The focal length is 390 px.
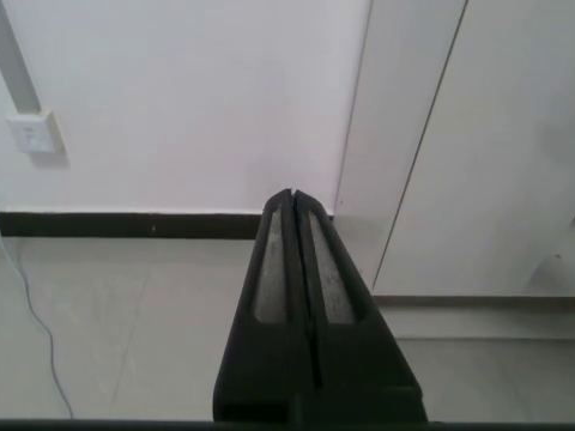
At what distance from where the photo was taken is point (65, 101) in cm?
69.7

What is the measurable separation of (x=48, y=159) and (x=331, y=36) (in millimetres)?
603

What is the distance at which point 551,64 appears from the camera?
0.453m

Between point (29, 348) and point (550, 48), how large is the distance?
920 mm

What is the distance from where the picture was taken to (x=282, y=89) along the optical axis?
731 millimetres

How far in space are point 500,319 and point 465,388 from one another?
0.617 feet

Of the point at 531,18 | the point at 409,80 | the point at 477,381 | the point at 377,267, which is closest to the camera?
the point at 531,18

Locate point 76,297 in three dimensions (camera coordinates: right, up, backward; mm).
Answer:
(-443, -172, -778)

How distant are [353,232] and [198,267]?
14.09 inches

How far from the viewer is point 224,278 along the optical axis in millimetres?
853

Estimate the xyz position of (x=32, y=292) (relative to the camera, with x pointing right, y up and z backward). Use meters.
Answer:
(-0.536, -0.162, -0.773)

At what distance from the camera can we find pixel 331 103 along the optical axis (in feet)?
2.488

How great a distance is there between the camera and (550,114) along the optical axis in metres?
0.494

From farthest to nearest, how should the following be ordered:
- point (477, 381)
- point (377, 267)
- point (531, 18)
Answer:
point (477, 381) > point (377, 267) > point (531, 18)

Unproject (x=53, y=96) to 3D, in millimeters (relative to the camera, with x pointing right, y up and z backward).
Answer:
(-435, 221, -689)

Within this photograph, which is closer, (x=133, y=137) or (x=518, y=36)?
(x=518, y=36)

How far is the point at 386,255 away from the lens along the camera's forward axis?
0.623 metres

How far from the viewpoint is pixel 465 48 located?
1.406 feet

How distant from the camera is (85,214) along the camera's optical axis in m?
0.841

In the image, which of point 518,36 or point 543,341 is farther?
point 543,341

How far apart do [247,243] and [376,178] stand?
0.383 m

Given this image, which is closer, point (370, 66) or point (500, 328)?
point (370, 66)

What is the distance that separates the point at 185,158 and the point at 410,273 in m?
0.487
